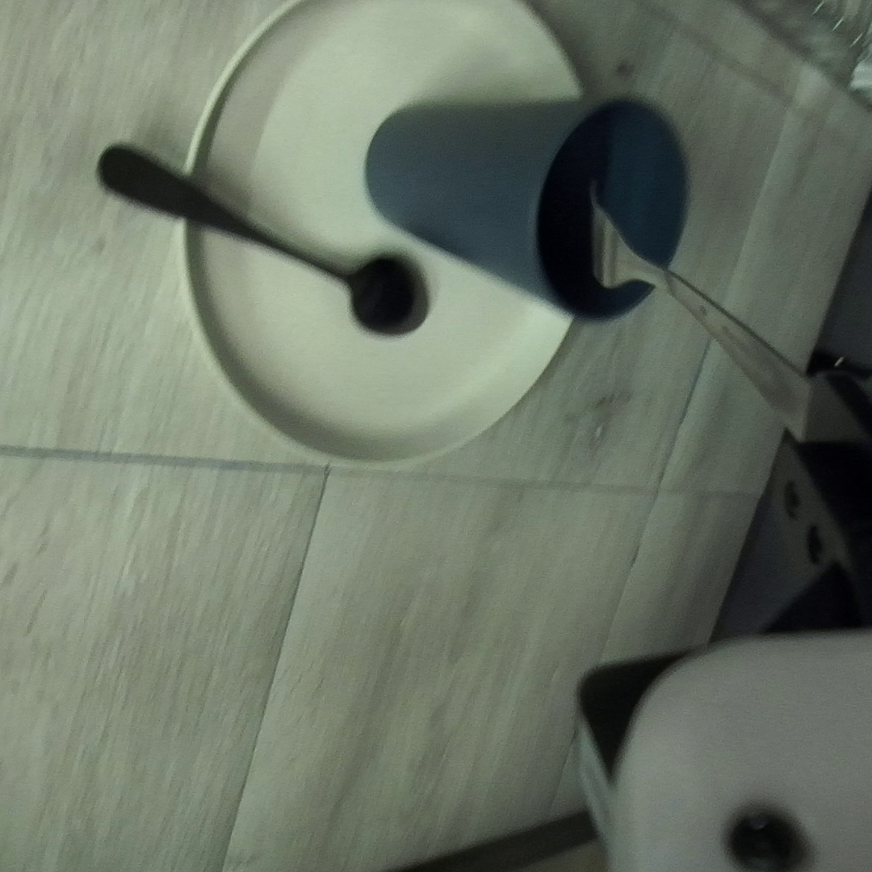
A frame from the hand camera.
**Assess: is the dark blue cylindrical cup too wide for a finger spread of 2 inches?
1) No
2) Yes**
2

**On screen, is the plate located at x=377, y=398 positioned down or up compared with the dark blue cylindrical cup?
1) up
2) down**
2

